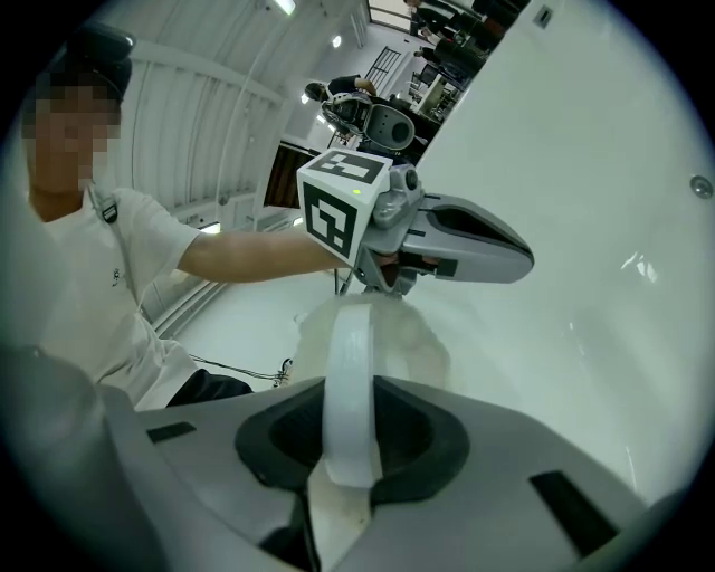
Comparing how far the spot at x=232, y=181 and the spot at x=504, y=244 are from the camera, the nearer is the spot at x=504, y=244.
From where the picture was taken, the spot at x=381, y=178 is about 11.3 centimetres away.
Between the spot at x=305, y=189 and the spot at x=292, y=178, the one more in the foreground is the spot at x=305, y=189.
